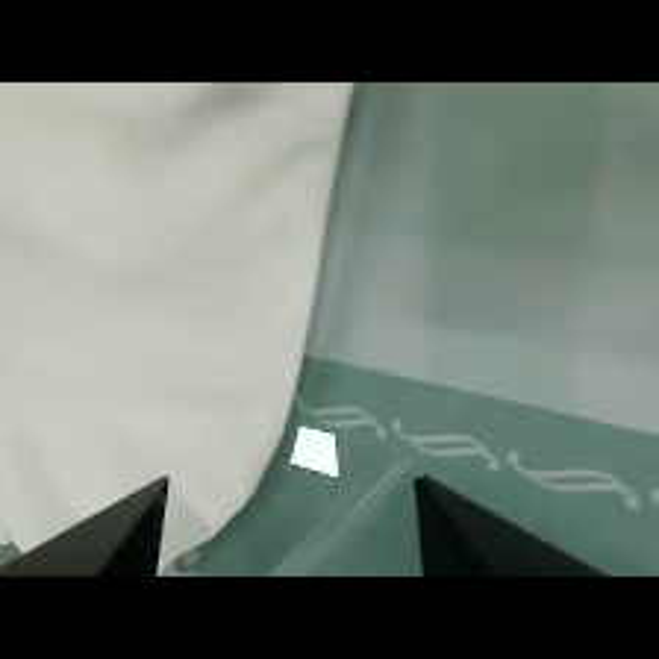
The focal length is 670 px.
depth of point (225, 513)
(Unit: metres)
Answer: 0.258 m
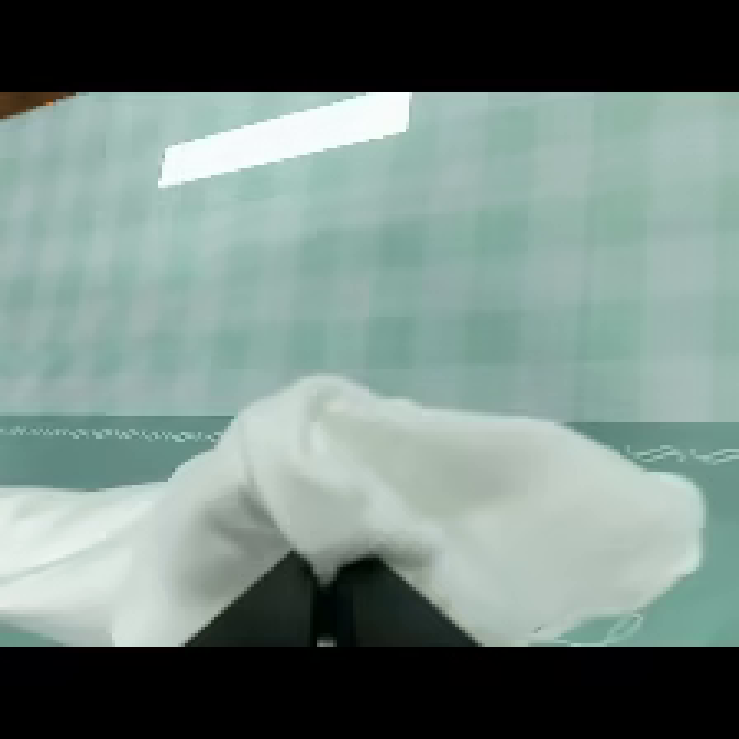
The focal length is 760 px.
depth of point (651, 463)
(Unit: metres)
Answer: 0.446 m
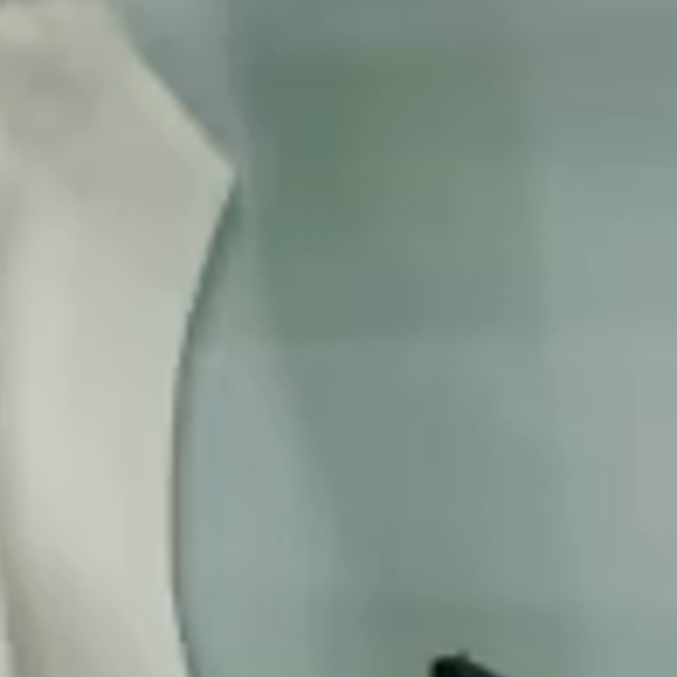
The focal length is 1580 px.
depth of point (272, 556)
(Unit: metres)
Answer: 0.244 m
